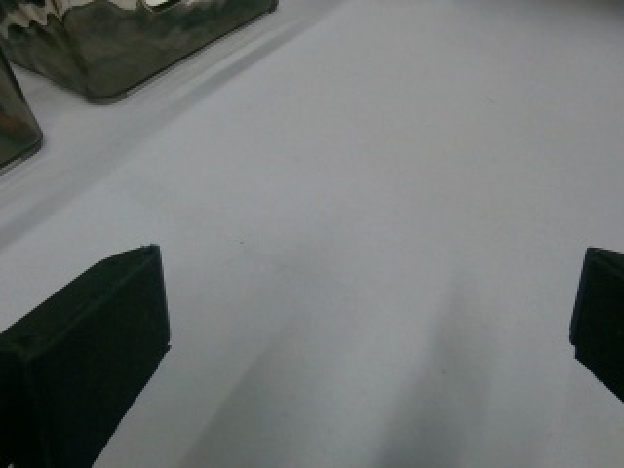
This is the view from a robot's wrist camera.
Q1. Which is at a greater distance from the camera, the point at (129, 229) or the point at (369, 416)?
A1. The point at (129, 229).

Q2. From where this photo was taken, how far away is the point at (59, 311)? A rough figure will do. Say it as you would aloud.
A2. Sixty-four millimetres.

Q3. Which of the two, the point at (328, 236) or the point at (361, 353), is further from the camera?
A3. The point at (328, 236).

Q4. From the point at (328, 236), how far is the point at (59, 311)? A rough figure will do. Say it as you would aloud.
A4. One hundred seven millimetres.

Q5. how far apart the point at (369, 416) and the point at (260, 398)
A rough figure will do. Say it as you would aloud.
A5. Thirty-two millimetres.

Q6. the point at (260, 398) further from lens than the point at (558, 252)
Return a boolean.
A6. False

